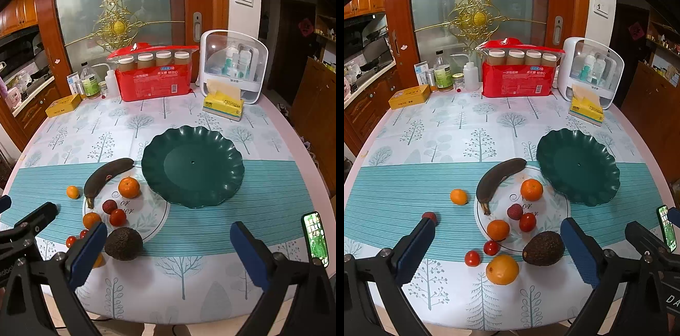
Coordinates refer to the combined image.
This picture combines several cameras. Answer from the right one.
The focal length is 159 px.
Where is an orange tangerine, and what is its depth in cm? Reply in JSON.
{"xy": [530, 190], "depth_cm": 30.4}
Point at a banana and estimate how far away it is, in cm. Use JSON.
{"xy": [497, 178], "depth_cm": 32.9}
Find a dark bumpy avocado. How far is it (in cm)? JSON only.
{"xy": [543, 248], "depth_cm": 22.0}
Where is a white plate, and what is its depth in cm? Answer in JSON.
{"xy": [551, 219], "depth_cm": 30.2}
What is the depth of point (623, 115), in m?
0.567
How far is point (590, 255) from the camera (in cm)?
6.7
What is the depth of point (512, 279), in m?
0.210
